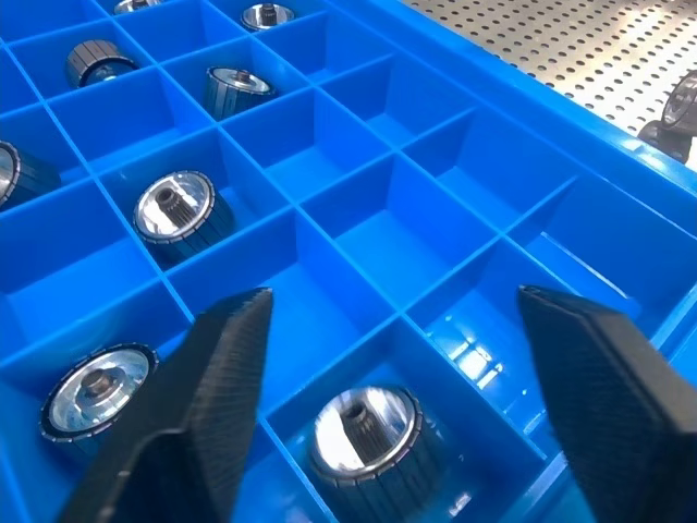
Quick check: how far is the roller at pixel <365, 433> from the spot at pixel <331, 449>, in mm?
Estimated: 11 millimeters.
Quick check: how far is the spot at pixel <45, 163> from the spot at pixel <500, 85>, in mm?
Estimated: 198 millimeters.
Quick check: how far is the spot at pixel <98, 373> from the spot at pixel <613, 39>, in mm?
Estimated: 427 millimeters.
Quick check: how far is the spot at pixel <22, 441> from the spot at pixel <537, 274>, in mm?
Estimated: 157 millimeters.
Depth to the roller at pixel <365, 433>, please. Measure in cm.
It's about 12.2 centimeters away.
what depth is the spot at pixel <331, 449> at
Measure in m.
It's roughly 0.121 meters from the lens.
